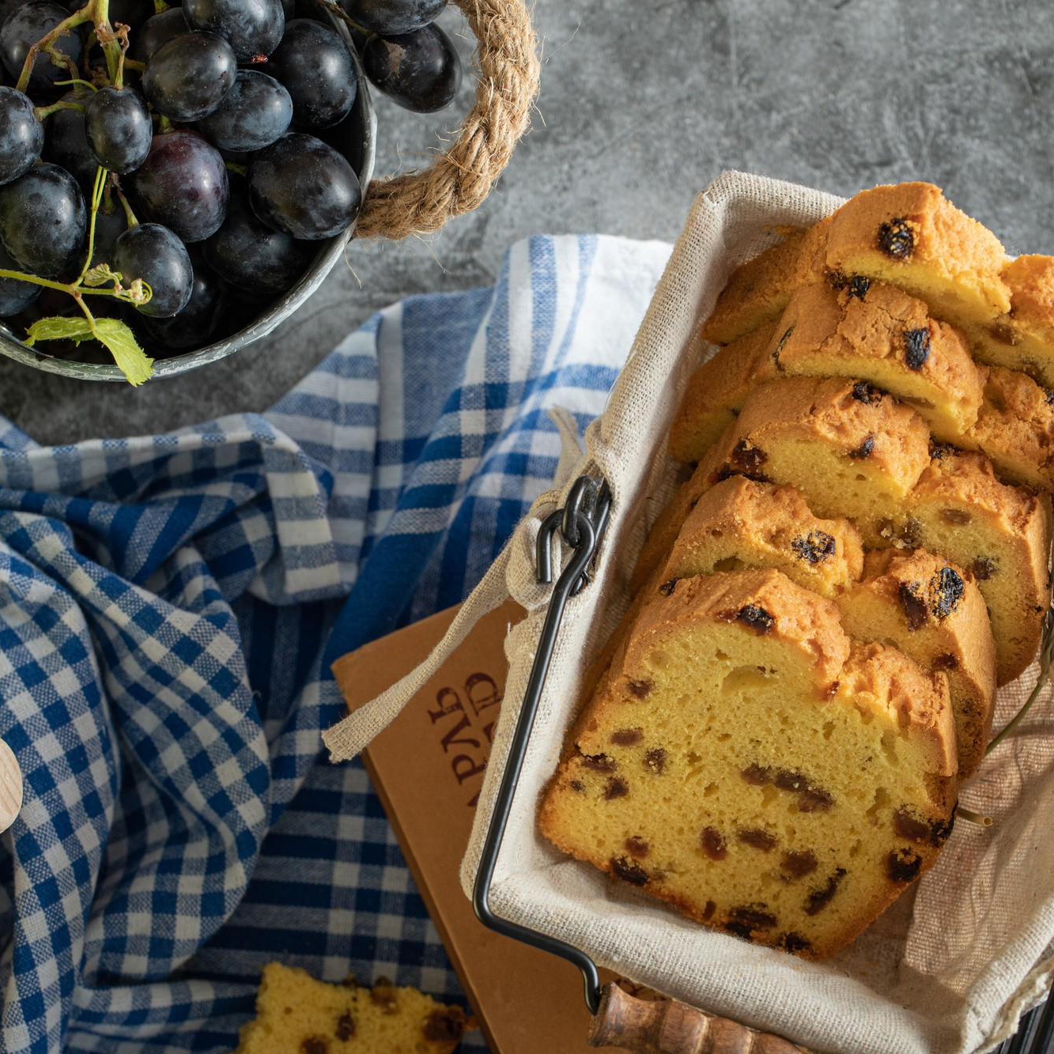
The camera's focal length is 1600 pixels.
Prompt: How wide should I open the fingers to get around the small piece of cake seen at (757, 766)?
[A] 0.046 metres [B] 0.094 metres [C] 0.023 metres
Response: [B]

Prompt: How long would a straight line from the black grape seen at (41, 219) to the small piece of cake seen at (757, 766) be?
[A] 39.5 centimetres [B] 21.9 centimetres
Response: [B]

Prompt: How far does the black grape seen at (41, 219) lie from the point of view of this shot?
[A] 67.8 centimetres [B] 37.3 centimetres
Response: [B]

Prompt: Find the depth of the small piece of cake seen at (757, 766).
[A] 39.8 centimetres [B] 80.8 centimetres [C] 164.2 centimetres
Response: [A]

